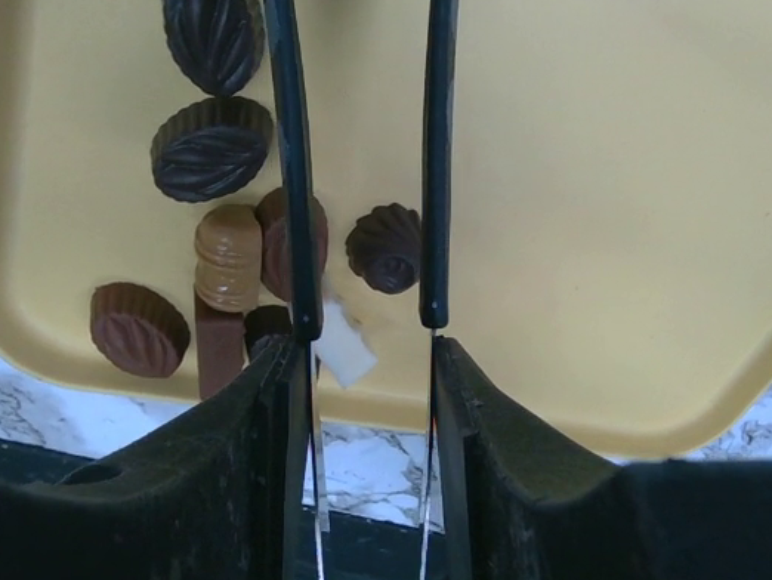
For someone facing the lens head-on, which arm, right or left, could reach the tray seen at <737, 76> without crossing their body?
left
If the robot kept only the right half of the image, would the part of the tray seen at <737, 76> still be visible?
yes
